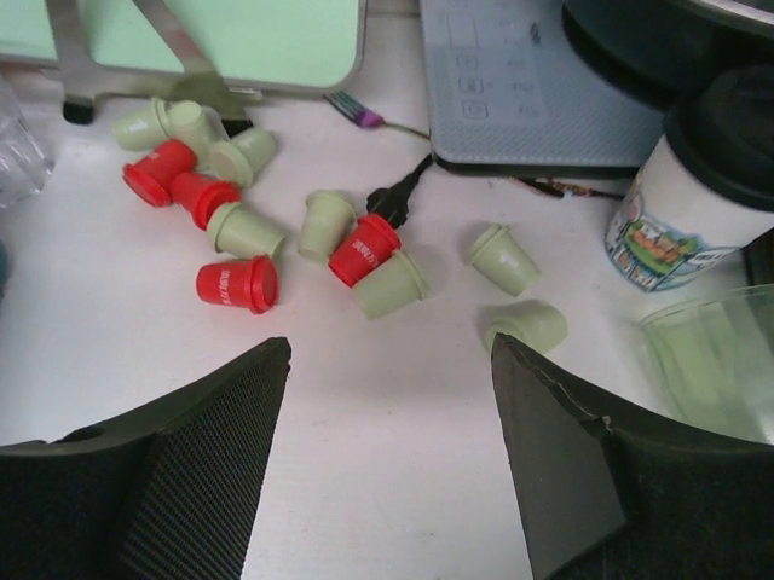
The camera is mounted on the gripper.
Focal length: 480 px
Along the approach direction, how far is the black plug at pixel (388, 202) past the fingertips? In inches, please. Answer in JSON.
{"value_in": 6.7}
